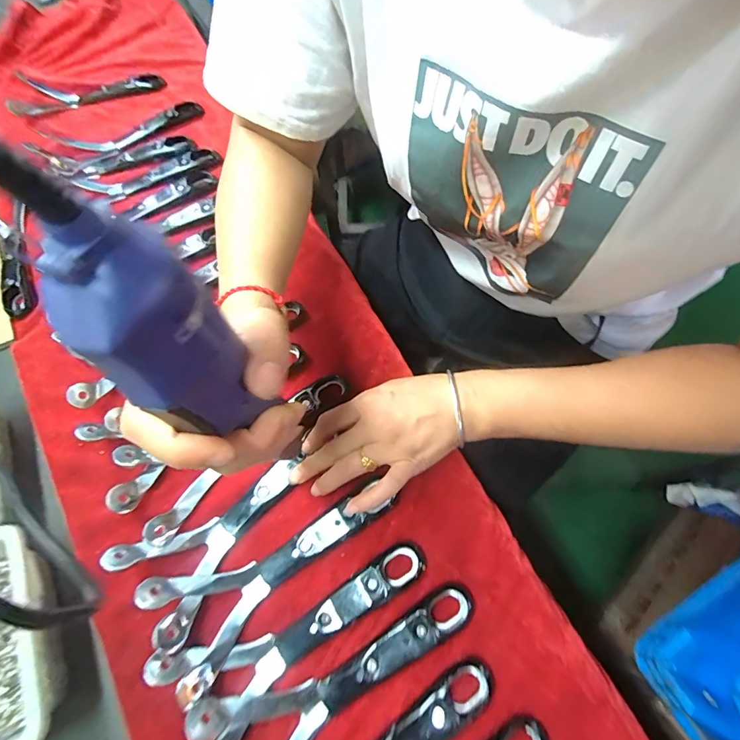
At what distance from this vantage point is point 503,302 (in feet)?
1.19

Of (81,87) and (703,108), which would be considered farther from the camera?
(81,87)

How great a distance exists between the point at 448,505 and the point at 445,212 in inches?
9.07

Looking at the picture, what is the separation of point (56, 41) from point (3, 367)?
581mm

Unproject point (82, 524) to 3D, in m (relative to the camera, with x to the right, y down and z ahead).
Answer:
(-0.239, 0.128, 0.341)

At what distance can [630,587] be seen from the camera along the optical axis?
658 mm

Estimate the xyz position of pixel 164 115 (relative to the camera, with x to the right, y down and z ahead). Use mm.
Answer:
(-279, -346, 552)

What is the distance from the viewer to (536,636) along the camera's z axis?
304mm

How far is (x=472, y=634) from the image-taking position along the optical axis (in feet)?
0.99

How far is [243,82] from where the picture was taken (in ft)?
0.98

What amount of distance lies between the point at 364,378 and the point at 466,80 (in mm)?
246

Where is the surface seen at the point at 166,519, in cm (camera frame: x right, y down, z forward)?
(-16.5, 12.1, 33.3)

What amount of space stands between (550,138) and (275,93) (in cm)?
20.0

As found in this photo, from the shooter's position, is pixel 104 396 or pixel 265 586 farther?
pixel 104 396

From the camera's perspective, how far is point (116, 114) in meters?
0.57

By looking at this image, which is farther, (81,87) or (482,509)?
(81,87)

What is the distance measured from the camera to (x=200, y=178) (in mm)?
505

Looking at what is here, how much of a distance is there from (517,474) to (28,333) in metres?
0.55

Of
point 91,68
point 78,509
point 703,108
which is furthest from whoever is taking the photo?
point 91,68

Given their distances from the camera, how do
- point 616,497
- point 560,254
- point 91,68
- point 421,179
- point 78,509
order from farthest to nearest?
point 616,497 > point 91,68 > point 78,509 > point 421,179 > point 560,254

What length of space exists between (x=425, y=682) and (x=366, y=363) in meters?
0.26

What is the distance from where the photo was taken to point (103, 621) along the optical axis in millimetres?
320

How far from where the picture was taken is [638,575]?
665 mm
